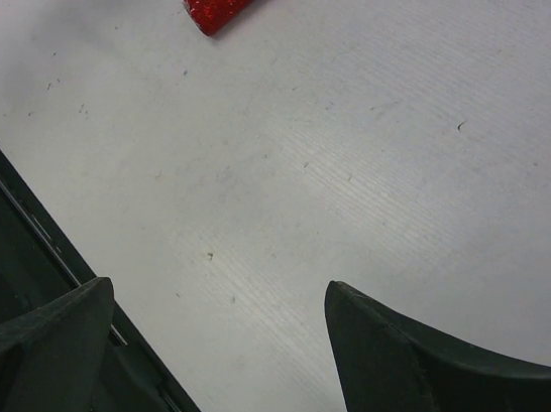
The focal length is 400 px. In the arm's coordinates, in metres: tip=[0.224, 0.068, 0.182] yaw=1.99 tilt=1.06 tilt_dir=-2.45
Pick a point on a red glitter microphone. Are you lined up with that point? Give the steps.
Red glitter microphone: at (211, 14)
Going straight down, the gripper lands at: (320, 291)
Offset right in the picture ≈ -0.088 m
Offset up in the picture ≈ 0.253 m
Picture right, in the arm's axes = (cos(yaw), sin(yaw)) = (cos(1.99), sin(1.99)) = (-0.407, 0.913)
Picture up, in the arm's axes = (-sin(yaw), cos(yaw)) = (-0.913, -0.407)
Move = offset right × picture right + offset up × picture up = -0.088 × (-0.407, 0.913) + 0.253 × (-0.913, -0.407) = (-0.195, -0.183) m
Goal = tip + move = (0.224, 0.068) + (-0.195, -0.183) = (0.029, -0.115) m
Length of the move = √((-0.195)² + (-0.183)²) = 0.267 m
Lined up (within 0.02 m)? 0.267 ≥ 0.02, so no
